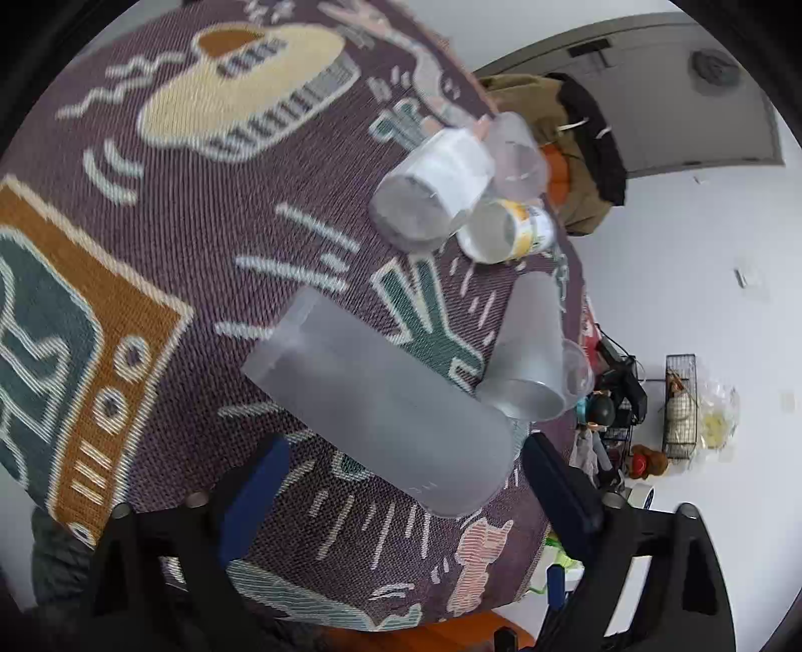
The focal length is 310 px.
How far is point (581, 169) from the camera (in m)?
0.77
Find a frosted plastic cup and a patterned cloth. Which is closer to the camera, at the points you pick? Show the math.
Frosted plastic cup: pixel (410, 426), depth ~ 14.6 cm
Patterned cloth: pixel (196, 170), depth ~ 12.5 cm
Compare the depths: 12.5 < 14.6
Answer: patterned cloth
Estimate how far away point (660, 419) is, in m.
0.64
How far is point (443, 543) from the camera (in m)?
0.26
